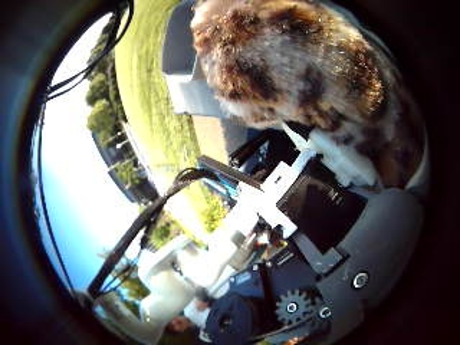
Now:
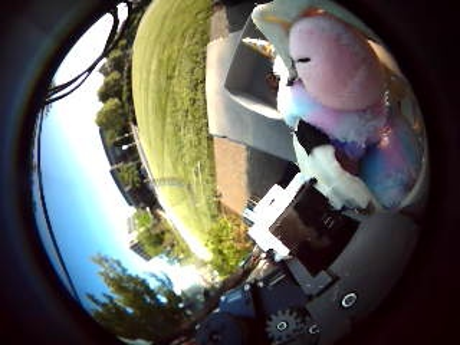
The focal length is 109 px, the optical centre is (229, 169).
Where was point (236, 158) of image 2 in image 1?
[214, 136]
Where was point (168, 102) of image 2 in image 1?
[151, 94]
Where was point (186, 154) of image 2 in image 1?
[173, 141]
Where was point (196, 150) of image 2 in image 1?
[180, 135]
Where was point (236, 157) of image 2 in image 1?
[214, 135]
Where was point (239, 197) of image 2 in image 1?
hidden
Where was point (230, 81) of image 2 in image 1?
[166, 64]
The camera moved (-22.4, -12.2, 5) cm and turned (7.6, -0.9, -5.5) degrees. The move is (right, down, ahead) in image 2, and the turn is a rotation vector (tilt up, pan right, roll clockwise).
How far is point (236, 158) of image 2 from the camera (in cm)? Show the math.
In image 1: (214, 136)
Lens distortion: small
Corrected for the turn = (214, 136) rotated by (-7.6, 0.9, 5.5) degrees = (219, 150)
Disparity in x = 219 − 236 = -17 px
Pixels from centre = 219 − 229 = -10 px
Depth = (focal length × move right − pixels from centre × move ahead) ÷ disparity = (109 × (-22.4) − (-10) × 5) ÷ (-17) = (-2441.6 − (-50)) ÷ (-17) = -2391.6 ÷ (-17) = 140.7 cm
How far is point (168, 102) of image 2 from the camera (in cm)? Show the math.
In image 1: (151, 94)
Lens distortion: too large to triangulate
Estimated depth ≈ 203.7 cm
